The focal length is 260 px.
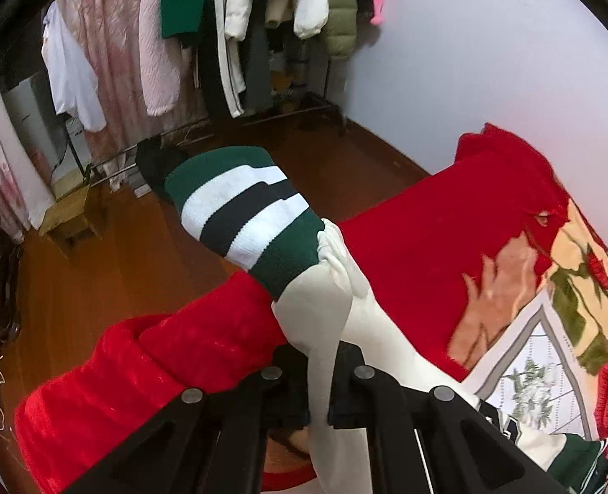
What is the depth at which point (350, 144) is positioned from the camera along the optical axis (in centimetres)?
124.1

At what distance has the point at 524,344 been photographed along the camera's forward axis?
0.681 feet

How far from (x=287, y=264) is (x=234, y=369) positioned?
0.393ft

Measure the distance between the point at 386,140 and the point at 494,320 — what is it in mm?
1186

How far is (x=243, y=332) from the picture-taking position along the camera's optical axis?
0.20 m

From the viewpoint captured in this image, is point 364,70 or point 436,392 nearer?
point 436,392

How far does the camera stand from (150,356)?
177mm

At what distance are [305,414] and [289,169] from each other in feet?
3.62

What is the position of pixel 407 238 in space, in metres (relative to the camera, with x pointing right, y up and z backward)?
(0.124, 0.011, -0.287)

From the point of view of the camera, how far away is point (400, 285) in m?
0.24

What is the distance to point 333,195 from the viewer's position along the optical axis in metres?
1.02

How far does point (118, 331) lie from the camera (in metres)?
0.19

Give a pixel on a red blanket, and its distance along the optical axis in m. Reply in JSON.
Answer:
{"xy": [417, 255], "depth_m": 0.267}

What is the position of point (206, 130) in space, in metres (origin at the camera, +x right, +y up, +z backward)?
(-0.514, 0.607, -1.159)

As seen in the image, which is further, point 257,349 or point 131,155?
point 131,155

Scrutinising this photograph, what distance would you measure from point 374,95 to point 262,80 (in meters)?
0.62

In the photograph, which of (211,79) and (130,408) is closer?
(130,408)

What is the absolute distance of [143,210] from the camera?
907mm
